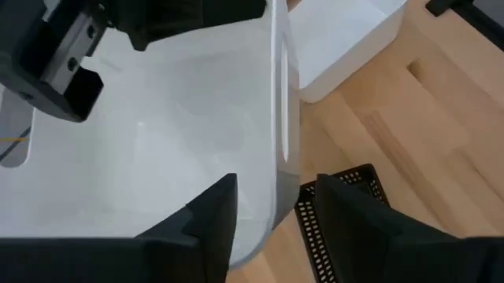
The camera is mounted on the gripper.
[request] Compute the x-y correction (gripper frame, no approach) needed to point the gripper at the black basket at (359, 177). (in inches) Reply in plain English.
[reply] To line the gripper up with the black basket at (359, 177) in its own frame, it should move 5.0 inches to the right and 3.9 inches down.
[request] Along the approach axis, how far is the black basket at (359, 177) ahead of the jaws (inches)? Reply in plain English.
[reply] Along where the gripper points, the separation between its tips and the black basket at (359, 177) is 7.9 inches.
